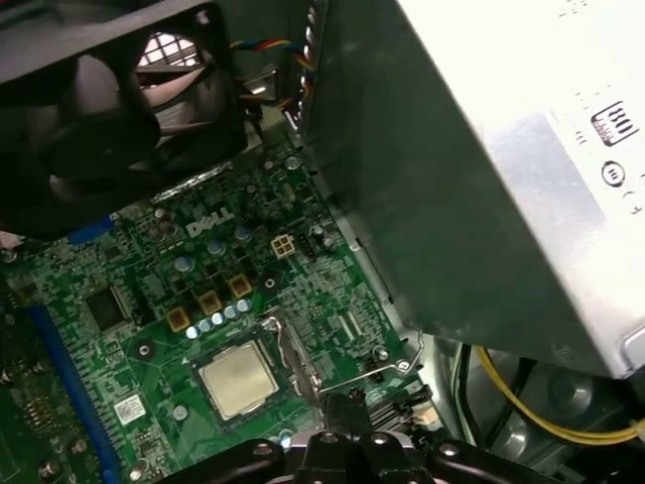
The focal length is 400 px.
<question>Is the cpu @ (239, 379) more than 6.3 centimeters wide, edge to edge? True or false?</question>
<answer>false</answer>
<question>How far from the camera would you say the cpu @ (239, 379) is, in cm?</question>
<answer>roughly 21.1 centimeters</answer>
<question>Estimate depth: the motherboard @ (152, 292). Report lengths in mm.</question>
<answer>roughly 217 millimeters</answer>
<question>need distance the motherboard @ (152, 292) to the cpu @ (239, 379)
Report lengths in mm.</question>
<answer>roughly 67 millimeters</answer>
